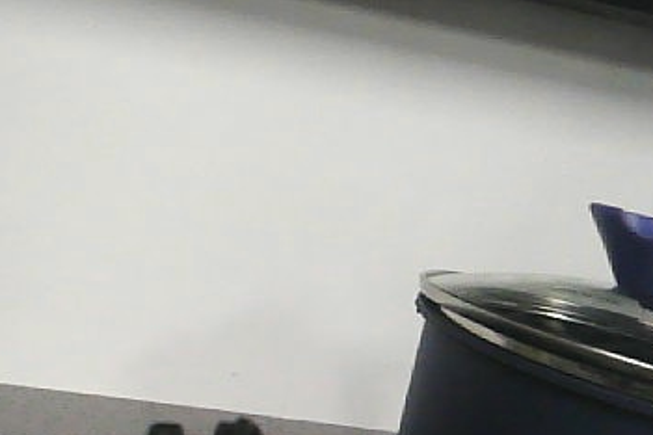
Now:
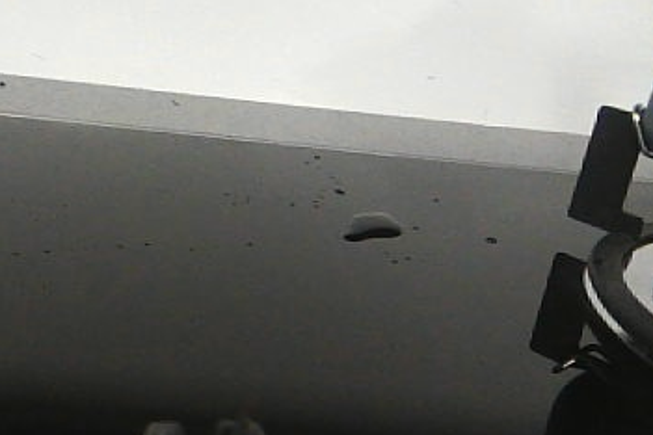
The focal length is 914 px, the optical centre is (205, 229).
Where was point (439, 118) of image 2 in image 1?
[242, 410]
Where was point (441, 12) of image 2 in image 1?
[242, 318]
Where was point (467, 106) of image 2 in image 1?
[267, 400]
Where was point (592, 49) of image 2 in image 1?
[370, 354]
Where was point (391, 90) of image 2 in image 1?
[199, 384]
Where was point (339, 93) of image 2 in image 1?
[151, 386]
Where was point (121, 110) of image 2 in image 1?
out of view
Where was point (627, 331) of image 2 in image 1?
out of view
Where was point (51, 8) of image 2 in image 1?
out of view
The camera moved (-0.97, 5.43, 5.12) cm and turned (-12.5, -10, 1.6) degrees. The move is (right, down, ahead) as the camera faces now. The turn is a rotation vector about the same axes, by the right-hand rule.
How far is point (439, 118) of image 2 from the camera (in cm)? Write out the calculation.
In image 1: (242, 410)
Lens distortion: small
With the camera's turn undone = (242, 410) rotated by (12.5, 10, -1.6) degrees = (405, 206)
Shift in y = 206 − 118 = 88 px
Pixels from centre = 206 − 229 = -23 px
Depth = (focal length × move down − pixels from centre × move ahead) / shift = (914 × 5.43 − (-23) × 5.12) / 88 = (4963.02 − (-117.76)) / 88 = 5080.78 / 88 = 57.7 cm
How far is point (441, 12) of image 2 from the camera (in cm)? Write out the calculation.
In image 1: (242, 318)
Lens distortion: small
With the camera's turn undone = (242, 318) rotated by (12.5, 10, -1.6) degrees = (405, 114)
Shift in y = 114 − 12 = 102 px
Pixels from centre = 114 − 229 = -115 px
Depth = (focal length × move down − pixels from centre × move ahead) / shift = (914 × 5.43 − (-115) × 5.12) / 102 = (4963.02 − (-588.8)) / 102 = 5551.82 / 102 = 54.4 cm
